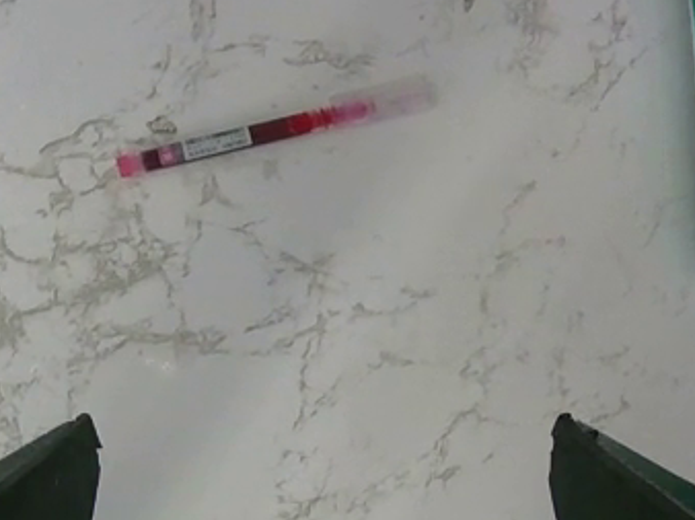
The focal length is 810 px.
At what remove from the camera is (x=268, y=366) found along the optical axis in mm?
377

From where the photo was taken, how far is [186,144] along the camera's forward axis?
351mm

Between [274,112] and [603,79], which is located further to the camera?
[603,79]

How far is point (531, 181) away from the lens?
15.39 inches

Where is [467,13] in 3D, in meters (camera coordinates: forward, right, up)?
(0.377, 0.054, 0.111)

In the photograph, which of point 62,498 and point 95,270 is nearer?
point 62,498

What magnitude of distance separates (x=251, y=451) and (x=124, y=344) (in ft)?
0.259

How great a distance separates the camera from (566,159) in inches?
15.48

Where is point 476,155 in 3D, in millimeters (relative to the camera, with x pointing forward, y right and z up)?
(385, 60, 49)

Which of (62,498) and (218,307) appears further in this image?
(218,307)

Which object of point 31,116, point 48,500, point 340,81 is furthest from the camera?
point 340,81

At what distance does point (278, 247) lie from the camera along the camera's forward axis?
37.2 cm

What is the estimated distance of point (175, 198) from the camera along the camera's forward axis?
0.361 metres

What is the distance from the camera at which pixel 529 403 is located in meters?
0.403

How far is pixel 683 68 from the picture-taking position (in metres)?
0.399

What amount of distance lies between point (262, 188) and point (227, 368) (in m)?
0.085

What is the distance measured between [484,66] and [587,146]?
6.4cm

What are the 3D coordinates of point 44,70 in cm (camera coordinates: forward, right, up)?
(34.5, -12.9, 8.0)

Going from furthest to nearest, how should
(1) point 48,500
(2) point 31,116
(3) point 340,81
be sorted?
1. (3) point 340,81
2. (2) point 31,116
3. (1) point 48,500

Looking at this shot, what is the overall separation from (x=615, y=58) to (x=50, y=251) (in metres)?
0.277

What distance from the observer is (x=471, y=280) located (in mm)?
391

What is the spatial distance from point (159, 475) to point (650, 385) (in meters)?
0.253

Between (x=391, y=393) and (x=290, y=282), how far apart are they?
0.074 metres
